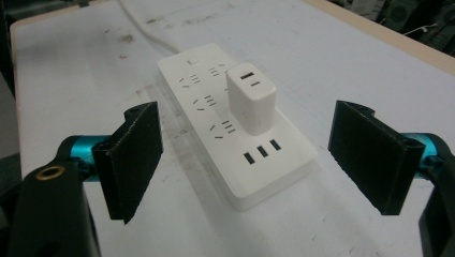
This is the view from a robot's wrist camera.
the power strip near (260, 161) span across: 8.0 cm
